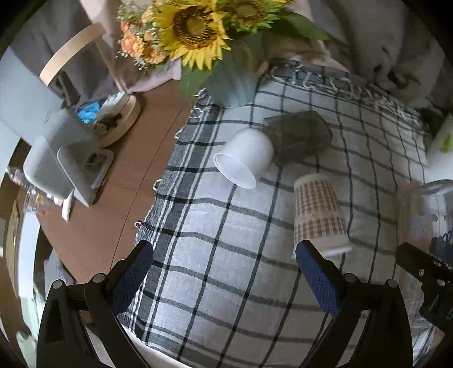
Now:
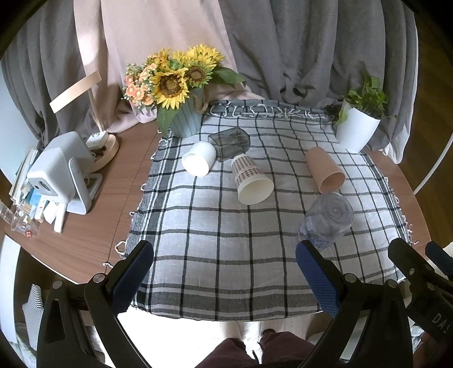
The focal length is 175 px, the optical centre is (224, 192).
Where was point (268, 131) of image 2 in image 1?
[353, 124]
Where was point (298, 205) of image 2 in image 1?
[367, 270]
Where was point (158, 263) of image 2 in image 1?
[161, 306]
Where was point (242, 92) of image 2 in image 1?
[320, 55]
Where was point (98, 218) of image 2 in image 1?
[102, 216]
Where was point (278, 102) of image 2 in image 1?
[367, 83]
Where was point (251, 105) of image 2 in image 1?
[331, 76]
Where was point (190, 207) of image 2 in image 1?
[215, 241]
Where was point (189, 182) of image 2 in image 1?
[221, 195]
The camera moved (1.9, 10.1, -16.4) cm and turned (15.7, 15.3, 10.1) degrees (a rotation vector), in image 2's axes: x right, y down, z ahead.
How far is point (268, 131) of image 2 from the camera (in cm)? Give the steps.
Same point in image 1: (353, 124)
Lens distortion: too large to triangulate
Depth by eye: about 51.4 cm
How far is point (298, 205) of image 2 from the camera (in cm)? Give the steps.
Same point in image 1: (367, 270)
Lens distortion: too large to triangulate
Depth by eye: about 35.3 cm
